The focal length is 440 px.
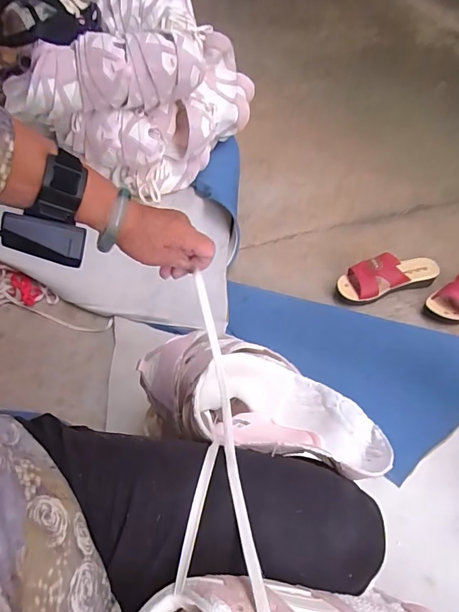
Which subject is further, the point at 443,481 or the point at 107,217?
the point at 443,481

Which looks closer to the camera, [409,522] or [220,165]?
[409,522]

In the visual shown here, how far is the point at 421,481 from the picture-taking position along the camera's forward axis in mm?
731

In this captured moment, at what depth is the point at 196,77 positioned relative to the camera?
1.009m

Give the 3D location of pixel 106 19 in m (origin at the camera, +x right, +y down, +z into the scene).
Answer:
(-0.298, -0.682, 1.100)

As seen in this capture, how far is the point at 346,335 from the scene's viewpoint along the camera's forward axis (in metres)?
0.852

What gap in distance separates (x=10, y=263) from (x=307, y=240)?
710 millimetres

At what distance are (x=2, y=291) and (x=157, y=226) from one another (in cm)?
74.2

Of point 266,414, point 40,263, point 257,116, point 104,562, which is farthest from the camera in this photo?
point 257,116

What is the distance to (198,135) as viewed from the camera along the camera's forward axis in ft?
3.595

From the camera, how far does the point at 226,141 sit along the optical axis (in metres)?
1.252

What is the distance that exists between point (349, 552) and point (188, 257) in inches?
12.46

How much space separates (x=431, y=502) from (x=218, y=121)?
3.156 feet

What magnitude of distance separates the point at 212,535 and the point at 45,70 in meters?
0.998

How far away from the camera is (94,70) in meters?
0.956

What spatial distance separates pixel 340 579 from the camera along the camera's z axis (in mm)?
332

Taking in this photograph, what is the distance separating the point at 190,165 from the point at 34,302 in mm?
508

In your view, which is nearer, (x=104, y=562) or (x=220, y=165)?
(x=104, y=562)

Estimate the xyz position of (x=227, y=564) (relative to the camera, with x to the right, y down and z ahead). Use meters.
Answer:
(-0.002, 0.194, 0.320)

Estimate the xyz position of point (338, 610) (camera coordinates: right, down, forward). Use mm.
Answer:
(77, 216, 305)

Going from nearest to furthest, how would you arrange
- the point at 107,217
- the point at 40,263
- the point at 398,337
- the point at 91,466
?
the point at 91,466 < the point at 107,217 < the point at 398,337 < the point at 40,263

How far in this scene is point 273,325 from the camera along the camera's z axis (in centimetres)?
89.0

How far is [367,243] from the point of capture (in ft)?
3.554
